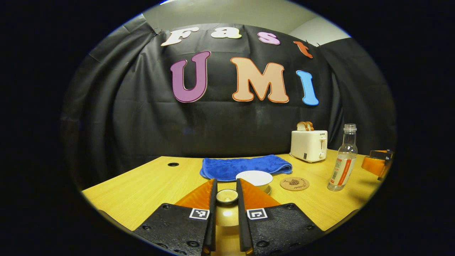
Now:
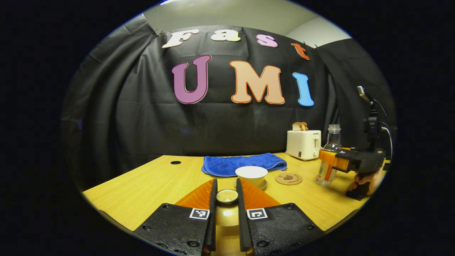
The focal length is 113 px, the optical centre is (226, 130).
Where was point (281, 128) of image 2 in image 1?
[285, 128]
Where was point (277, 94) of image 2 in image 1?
[281, 92]
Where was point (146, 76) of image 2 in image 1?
[145, 74]
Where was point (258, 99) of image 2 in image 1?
[261, 97]
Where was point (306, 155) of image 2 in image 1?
[312, 157]
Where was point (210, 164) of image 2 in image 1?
[209, 167]
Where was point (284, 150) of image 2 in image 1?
[288, 152]
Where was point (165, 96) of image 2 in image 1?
[163, 95]
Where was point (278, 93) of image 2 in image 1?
[282, 91]
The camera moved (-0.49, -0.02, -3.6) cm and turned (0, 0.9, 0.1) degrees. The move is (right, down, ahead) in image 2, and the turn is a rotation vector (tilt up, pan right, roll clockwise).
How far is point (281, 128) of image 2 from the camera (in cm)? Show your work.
In image 1: (285, 128)
Lens distortion: too large to triangulate
Depth by eye ≈ 61.9 cm
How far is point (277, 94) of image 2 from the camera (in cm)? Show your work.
In image 1: (281, 92)
Lens distortion: too large to triangulate
Depth by eye ≈ 59.6 cm
